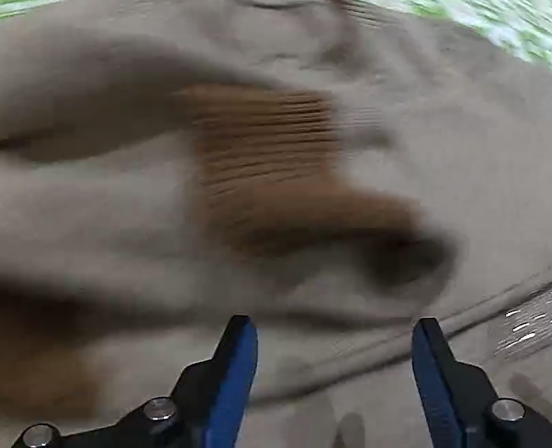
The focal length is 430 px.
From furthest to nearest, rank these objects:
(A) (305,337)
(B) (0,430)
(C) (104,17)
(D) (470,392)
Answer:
(C) (104,17), (A) (305,337), (B) (0,430), (D) (470,392)

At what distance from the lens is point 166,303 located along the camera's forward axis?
15.9 cm

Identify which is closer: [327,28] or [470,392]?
[470,392]

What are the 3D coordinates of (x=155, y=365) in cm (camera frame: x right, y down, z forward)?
(-4.6, 5.2, 15.1)

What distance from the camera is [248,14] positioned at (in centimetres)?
26.1

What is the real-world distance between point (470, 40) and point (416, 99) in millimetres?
99

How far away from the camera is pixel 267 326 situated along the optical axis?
0.171m

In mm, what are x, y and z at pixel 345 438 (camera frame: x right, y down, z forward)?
(25, 83, 151)

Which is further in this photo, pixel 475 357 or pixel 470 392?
pixel 475 357

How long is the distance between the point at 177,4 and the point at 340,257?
0.183 metres

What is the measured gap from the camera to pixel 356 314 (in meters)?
0.178

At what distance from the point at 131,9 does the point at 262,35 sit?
86 mm

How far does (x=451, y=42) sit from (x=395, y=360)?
0.834 feet

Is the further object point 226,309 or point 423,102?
point 423,102

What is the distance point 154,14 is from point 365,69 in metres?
0.142

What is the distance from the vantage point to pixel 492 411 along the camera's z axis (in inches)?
2.70

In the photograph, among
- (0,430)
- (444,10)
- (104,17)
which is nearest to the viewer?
(0,430)

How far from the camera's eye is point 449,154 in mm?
248

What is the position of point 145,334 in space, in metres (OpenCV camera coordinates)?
(-0.051, 0.042, 0.156)

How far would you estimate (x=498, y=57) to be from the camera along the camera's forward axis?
0.315 metres

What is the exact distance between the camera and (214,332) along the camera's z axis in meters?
0.164

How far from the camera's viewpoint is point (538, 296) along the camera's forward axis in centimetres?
20.3

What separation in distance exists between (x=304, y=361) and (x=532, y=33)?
43.7cm
